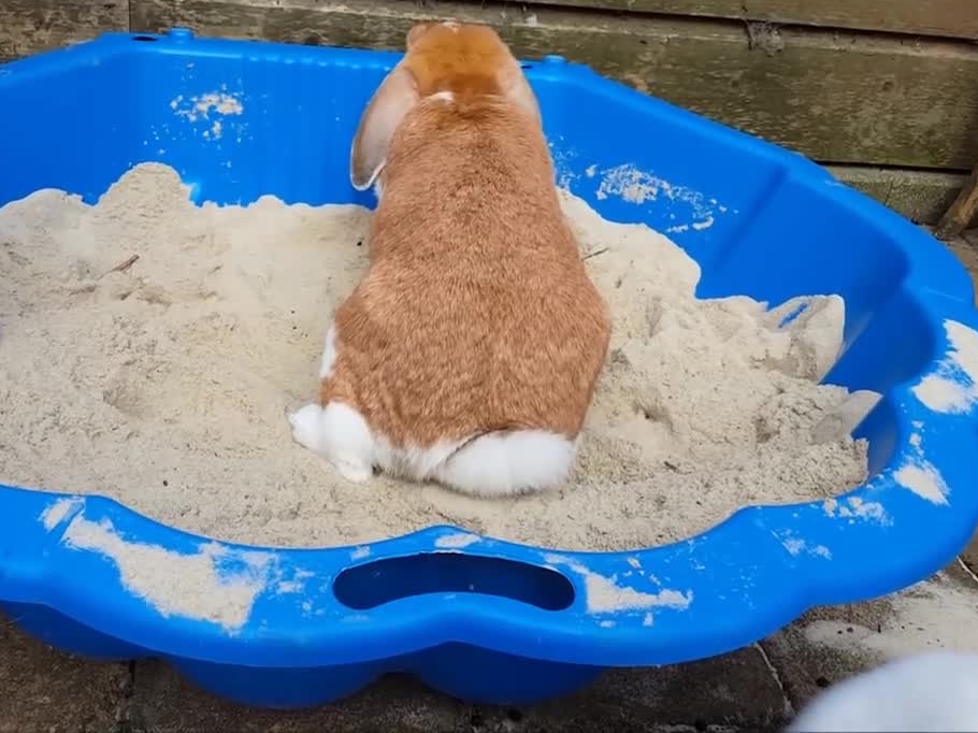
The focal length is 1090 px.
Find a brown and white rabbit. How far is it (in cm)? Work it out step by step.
Location: (459, 287)
Edges: (459, 489), (463, 27)
Apparent span = √((463 − 459)² + (489 − 27)²) = 462 px
Physical span ≈ 35.1 cm
Depth = focal length × physical span ÷ apparent span = 1090 × 35.1 ÷ 462 = 82.8 cm
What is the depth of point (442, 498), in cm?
83.5
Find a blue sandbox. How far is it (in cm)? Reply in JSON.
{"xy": [432, 571], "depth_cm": 67.8}
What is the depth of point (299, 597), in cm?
61.3
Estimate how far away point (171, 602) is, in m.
0.61
